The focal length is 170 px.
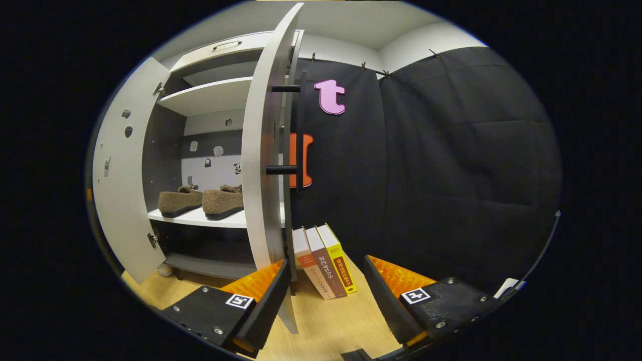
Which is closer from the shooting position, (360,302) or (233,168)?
(360,302)

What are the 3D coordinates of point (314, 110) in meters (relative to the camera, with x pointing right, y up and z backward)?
(-0.040, 0.478, -0.823)

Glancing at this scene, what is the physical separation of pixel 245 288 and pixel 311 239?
384 millimetres

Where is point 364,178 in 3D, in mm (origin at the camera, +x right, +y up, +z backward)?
(244, 40, -881)

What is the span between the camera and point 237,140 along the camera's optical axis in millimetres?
589

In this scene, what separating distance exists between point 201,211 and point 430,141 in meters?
1.08

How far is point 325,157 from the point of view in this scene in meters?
0.84

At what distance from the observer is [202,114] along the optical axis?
20.44 inches

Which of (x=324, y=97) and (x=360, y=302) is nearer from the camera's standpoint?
(x=360, y=302)

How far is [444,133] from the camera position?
1.987 feet

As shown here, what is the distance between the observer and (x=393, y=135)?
905 mm

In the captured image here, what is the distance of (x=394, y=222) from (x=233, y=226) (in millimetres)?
842

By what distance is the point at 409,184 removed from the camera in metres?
0.80

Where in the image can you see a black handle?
(301, 131)

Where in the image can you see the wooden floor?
[326,321]

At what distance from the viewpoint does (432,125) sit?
26.03 inches

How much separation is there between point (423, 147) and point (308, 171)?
0.64 meters

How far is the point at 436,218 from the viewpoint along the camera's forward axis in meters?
0.65

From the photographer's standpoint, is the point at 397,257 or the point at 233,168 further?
the point at 397,257
